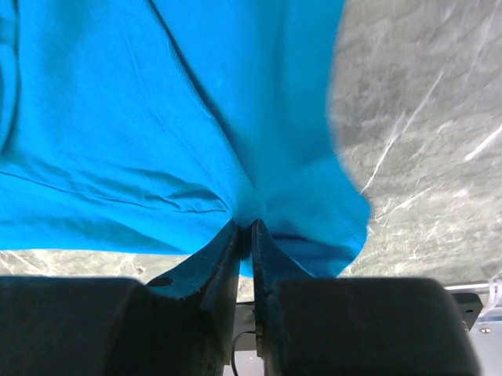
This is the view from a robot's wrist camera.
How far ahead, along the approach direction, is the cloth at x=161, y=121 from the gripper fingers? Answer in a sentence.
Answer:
The remaining forward travel before the fingers are even with the cloth at x=161, y=121 is 3.8 cm.
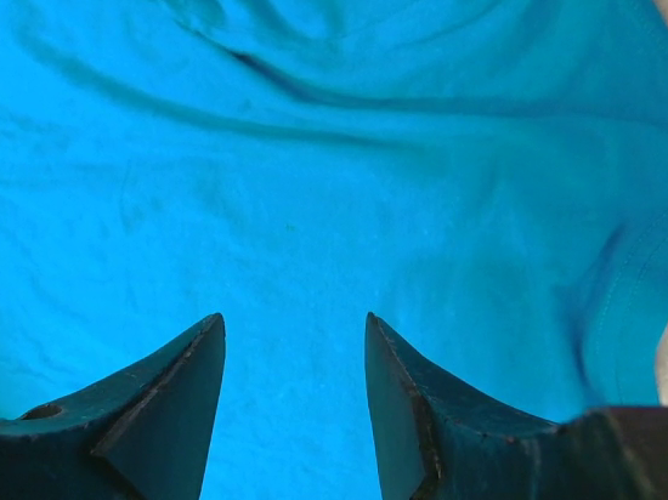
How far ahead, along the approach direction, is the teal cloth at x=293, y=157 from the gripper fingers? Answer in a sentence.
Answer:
The remaining forward travel before the fingers are even with the teal cloth at x=293, y=157 is 12.0 cm.
